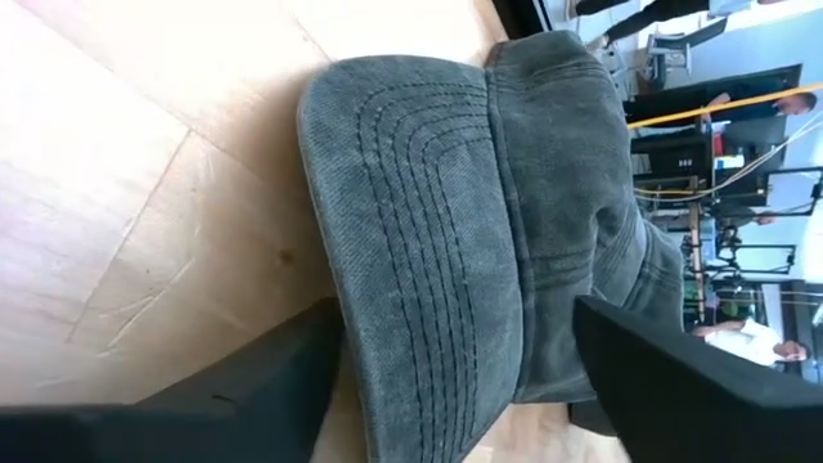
Before approaching the hat at column 484, row 225, how far must I move horizontally and vertically to be lined up? Use millimetres. 11 right, 15 up
How far past the fingertips, in the pointing direction, is the hat at column 484, row 225? Use millimetres. 24
